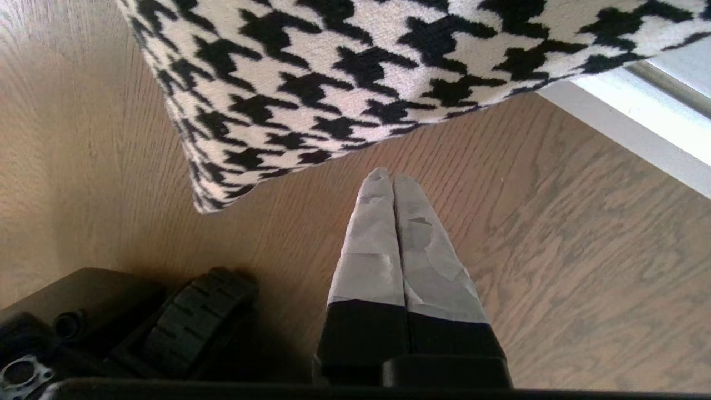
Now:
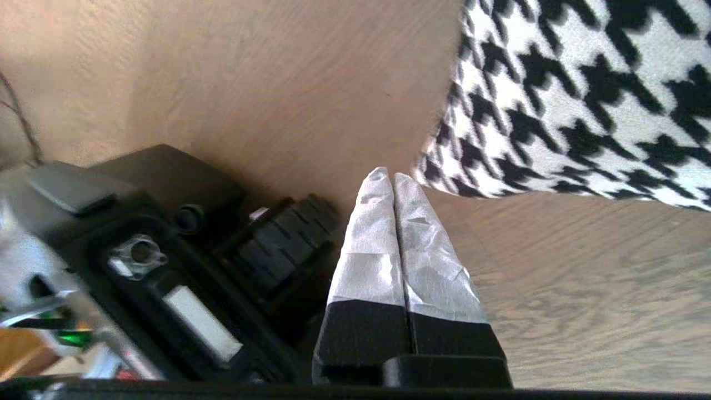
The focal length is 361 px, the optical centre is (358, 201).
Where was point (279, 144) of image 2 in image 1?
[182, 231]
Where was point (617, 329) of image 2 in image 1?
[523, 299]
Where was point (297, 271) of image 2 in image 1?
[210, 344]
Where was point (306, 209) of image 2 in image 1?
[208, 282]
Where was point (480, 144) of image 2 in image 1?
[193, 157]
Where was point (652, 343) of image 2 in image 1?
[555, 300]
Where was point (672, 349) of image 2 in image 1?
[574, 299]
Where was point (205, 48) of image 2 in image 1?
[94, 168]
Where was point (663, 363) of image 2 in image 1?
[576, 316]
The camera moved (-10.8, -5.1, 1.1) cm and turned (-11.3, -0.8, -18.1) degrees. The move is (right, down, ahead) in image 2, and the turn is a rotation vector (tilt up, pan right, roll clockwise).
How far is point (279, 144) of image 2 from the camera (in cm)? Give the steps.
Match in image 1: (182, 231)
Lens distortion: small
Without the rotation = (182, 231) rotated by (11.3, 0.8, 18.1) degrees = (196, 105)
Shift in x = 196 − 279 = -83 px
Pixels from centre = 196 − 358 = -162 px
Depth = (focal length × move right − pixels from centre × move ahead) / shift = (361 × (-10.8) − (-162) × 1.1) / (-83) = (-3898.8 − (-178.2)) / (-83) = -3720.6 / (-83) = 44.8 cm
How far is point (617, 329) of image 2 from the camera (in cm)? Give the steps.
Match in image 1: (523, 299)
Lens distortion: small
Without the rotation = (523, 299) rotated by (11.3, 0.8, 18.1) degrees = (495, 272)
Shift in x = 495 − 617 = -122 px
Pixels from centre = 495 − 358 = 137 px
Depth = (focal length × move right − pixels from centre × move ahead) / shift = (361 × (-10.8) − 137 × 1.1) / (-122) = (-3898.8 − 150.7) / (-122) = -4049.5 / (-122) = 33.2 cm
